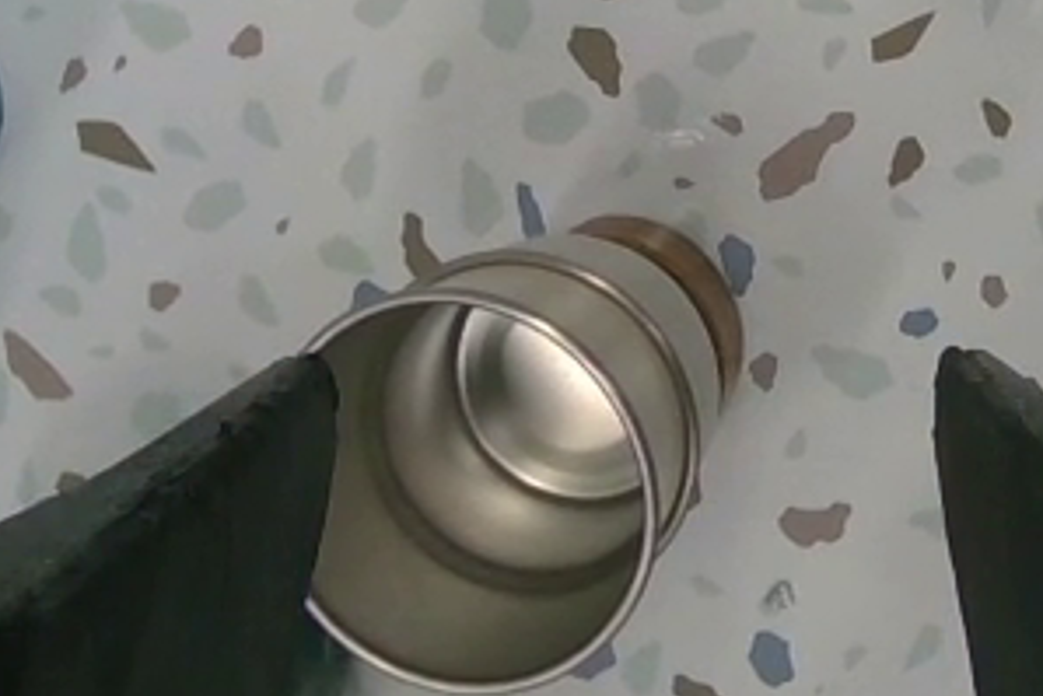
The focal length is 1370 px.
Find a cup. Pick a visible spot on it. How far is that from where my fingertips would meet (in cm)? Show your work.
Where the fingertips would meet: at (636, 373), depth ≈ 14.8 cm
Cup: at (530, 396), depth ≈ 35.7 cm
Forward = object depth - fingertip depth = 35.7 - 14.8 = 20.9 cm
Right of the fingertips ≈ -3.9 cm
Down from the fingertips ≈ 4.1 cm
Total distance = sqrt(forward^2 + right^2 + down^2) = sqrt(20.9^2 + (-3.9)^2 + 4.1^2) = 21.7 cm
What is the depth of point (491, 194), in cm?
37.1
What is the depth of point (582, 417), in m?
0.359
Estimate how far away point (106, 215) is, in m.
0.394
